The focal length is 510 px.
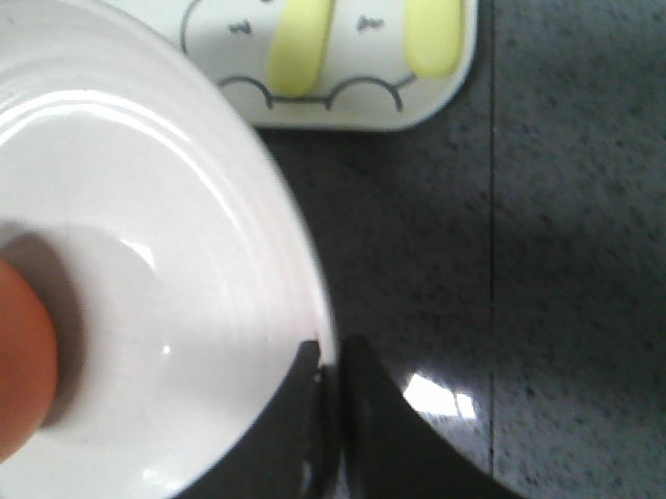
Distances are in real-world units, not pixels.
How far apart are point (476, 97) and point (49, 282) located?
0.551ft

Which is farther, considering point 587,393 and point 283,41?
point 283,41

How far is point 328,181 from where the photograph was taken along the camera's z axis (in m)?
0.218

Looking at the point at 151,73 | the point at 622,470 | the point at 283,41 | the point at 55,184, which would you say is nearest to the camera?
the point at 151,73

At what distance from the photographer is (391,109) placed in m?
0.203

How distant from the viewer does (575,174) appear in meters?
0.193

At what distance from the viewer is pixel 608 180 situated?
0.623 ft

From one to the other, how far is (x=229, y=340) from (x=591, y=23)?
0.174 metres

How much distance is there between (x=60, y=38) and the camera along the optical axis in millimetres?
144

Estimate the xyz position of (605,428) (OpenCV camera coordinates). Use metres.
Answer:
(0.099, 0.069, 0.186)

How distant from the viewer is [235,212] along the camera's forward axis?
139 mm

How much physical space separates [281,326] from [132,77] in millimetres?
79

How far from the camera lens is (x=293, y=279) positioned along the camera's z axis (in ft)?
0.431

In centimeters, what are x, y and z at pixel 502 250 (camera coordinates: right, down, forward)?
(6.6, 0.5, 19.8)

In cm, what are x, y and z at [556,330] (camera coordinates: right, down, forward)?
(8.4, 3.5, 19.2)

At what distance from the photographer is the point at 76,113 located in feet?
0.504

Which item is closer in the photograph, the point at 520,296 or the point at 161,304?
the point at 161,304

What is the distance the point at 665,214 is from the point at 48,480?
0.750ft

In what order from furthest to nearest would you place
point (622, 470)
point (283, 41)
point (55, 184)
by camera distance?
point (283, 41)
point (622, 470)
point (55, 184)

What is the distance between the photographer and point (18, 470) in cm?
17.0

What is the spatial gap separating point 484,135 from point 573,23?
0.171 ft

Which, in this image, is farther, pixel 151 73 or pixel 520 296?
pixel 520 296

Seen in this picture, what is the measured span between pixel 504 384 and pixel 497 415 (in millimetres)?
12
